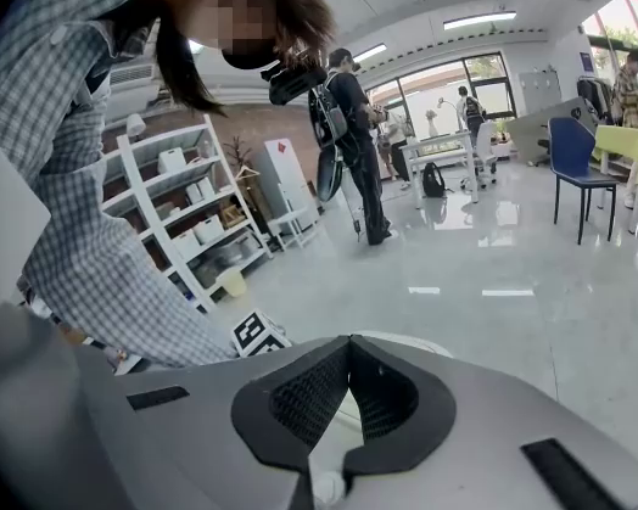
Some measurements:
Depth-wise, of the spot at pixel column 292, row 105 and the spot at pixel column 424, row 214, the nearer is the spot at pixel column 424, row 214.
Relative to the camera, the spot at pixel column 486, row 340 sits at a depth of 0.55 m.
In terms of distance to the camera, between the spot at pixel column 466, row 199 and the spot at pixel column 246, row 352 the larger belongs to the spot at pixel column 466, row 199.
The scene depth at the spot at pixel column 513, row 310 is 0.56 m.
Taking depth into account, the spot at pixel column 424, row 214 and the spot at pixel column 486, row 340 are 1.64 m apart.
Seen from the camera, the spot at pixel column 191, row 275 lies at a depth of 1.79 m.
